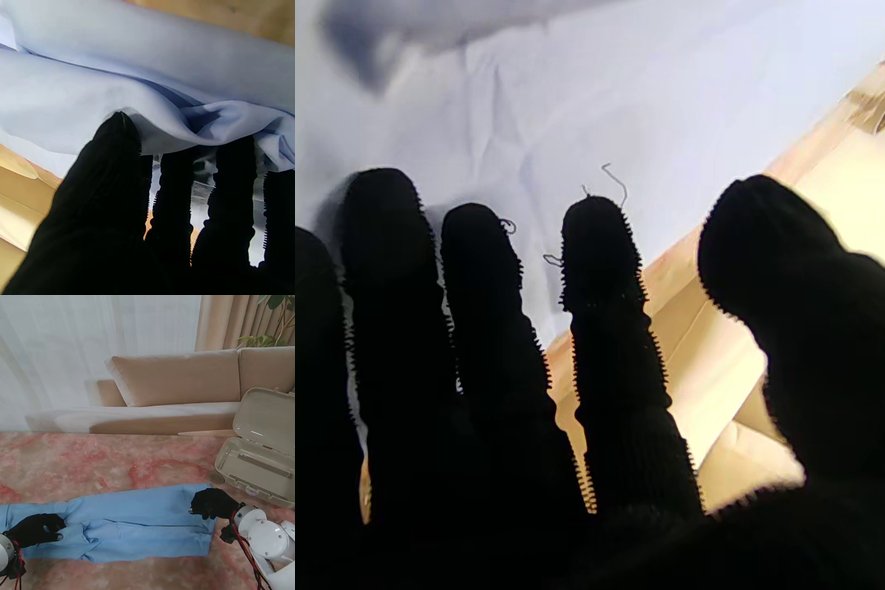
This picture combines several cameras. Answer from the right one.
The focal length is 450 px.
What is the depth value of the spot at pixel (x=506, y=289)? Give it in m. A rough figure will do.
0.11

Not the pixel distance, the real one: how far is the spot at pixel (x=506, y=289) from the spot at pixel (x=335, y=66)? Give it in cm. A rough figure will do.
6

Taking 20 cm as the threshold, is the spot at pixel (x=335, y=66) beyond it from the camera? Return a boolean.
False

